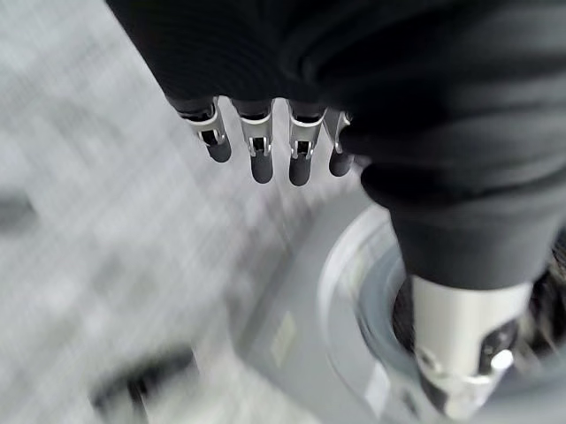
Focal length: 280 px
I'm checking: pixel column 448, row 310 further than 1 inch from the camera?
a) Yes b) No
=> a
how far away is pixel column 190, row 320 from the camera in this shot
a) 111 inches b) 51 inches c) 23 inches
=> c
What's the depth to pixel column 484, row 380?
a) 2 inches b) 3 inches
=> b
For this image, determine the depth of pixel column 431, row 381.
a) 5 inches b) 3 inches
=> b
distance camera pixel column 227, row 230
a) 25 inches b) 13 inches
=> a
Pixel column 121, row 332: more than 34 inches from the lens or not?
a) No b) Yes
=> a
